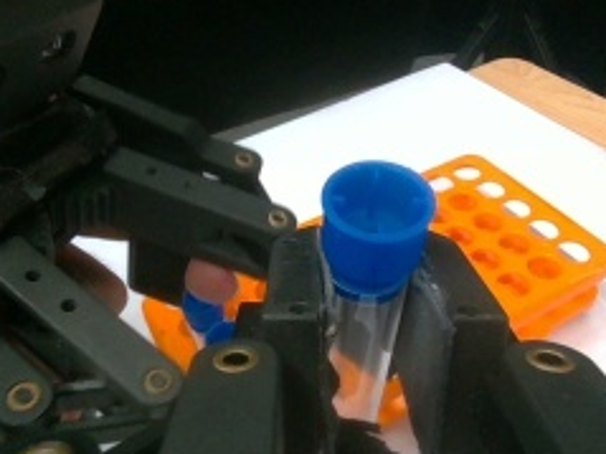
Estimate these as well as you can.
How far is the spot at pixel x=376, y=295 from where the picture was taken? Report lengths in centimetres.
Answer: In this image, the depth of the spot at pixel x=376, y=295 is roughly 8.1 cm.
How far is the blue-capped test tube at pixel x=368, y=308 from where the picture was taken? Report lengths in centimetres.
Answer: In this image, the depth of the blue-capped test tube at pixel x=368, y=308 is roughly 8.4 cm.
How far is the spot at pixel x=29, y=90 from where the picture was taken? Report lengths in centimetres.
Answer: In this image, the depth of the spot at pixel x=29, y=90 is roughly 13.6 cm.
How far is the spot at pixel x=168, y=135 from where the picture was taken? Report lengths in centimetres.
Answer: In this image, the depth of the spot at pixel x=168, y=135 is roughly 16.0 cm.
